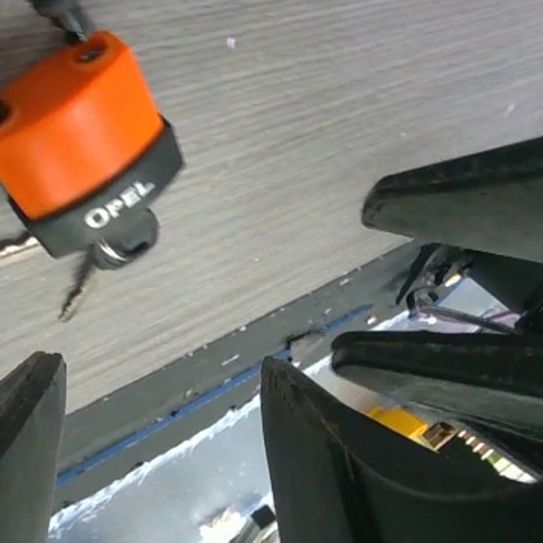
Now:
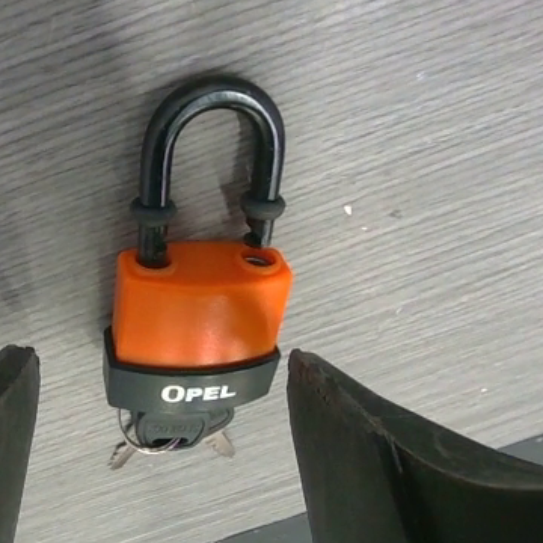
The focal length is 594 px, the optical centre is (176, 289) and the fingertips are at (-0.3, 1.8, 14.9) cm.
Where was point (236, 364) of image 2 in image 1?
[133, 158]
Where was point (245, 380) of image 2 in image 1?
[152, 168]
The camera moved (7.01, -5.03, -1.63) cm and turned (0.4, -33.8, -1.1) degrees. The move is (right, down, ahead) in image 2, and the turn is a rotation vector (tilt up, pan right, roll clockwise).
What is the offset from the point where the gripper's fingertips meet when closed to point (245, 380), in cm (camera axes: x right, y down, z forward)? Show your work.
Match in image 1: (152, 168)
Lens distortion: small
With the camera's turn undone = (152, 168) rotated by (-0.4, 33.8, 1.1) degrees = (543, 155)
Shift in x = 543 - 245 = 298 px
Pixels from centre = 543 - 176 = 367 px
Depth = (focal length × move right - pixels from centre × move ahead) / shift = (594 × 7.01 - 367 × (-1.63)) / 298 = (4163.94 - (-598.21)) / 298 = 4762.15 / 298 = 16.0 cm
Right of the camera = (x - centre x) × depth / focal length = (245 - 176) × 16.0 / 594 = 1.9 cm
Down from the camera = (y - centre y) × depth / focal length = (380 - 289) × 16.0 / 594 = 2.5 cm
Offset = (right, down, depth) - fingertips = (1.9, 2.5, 16.0) - (-0.3, 1.8, 14.9) = (2.2, 0.7, 1.1) cm
If I closed now, would that point be between the fingertips? maybe
